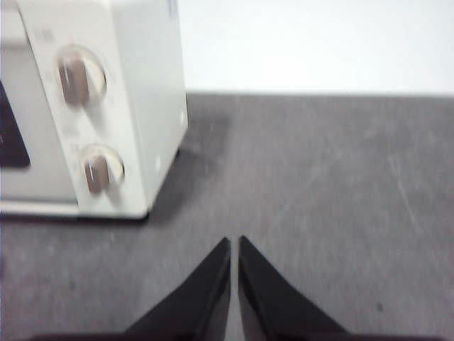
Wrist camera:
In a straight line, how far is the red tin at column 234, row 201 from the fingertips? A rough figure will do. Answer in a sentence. I don't see the red tin anywhere in the frame.
